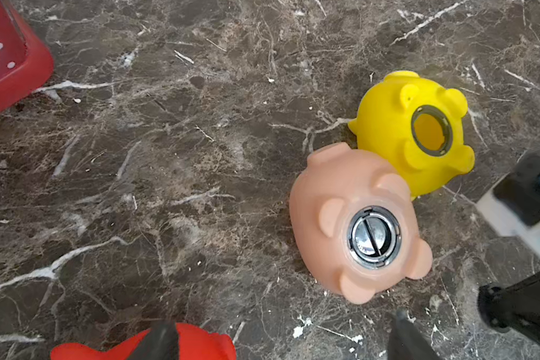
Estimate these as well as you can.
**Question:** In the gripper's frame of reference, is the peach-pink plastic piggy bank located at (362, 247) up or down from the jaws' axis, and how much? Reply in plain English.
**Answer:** The gripper's vertical error to the peach-pink plastic piggy bank located at (362, 247), expressed in its own frame, is 104 mm down.

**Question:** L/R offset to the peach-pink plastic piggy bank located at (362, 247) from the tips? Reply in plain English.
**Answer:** The lateral shift required before the jaws line up with the peach-pink plastic piggy bank located at (362, 247) is 62 mm right.

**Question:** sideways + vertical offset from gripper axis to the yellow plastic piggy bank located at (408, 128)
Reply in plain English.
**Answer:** Aligning the claw with the yellow plastic piggy bank located at (408, 128) in the end effector's frame takes 115 mm right and 50 mm down.

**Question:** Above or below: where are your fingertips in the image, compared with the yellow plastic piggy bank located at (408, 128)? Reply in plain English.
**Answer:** The fingertips appear below the yellow plastic piggy bank located at (408, 128) in the image.

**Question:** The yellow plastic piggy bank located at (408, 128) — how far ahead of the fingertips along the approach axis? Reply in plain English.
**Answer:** Along the gripper's pointing direction, the yellow plastic piggy bank located at (408, 128) lies ahead of the fingertips by 228 mm.

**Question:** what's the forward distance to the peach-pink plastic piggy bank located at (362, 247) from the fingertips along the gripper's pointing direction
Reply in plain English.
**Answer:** Ignoring sideways offset, the peach-pink plastic piggy bank located at (362, 247) is ahead of the fingertips along the tool axis by 144 mm.

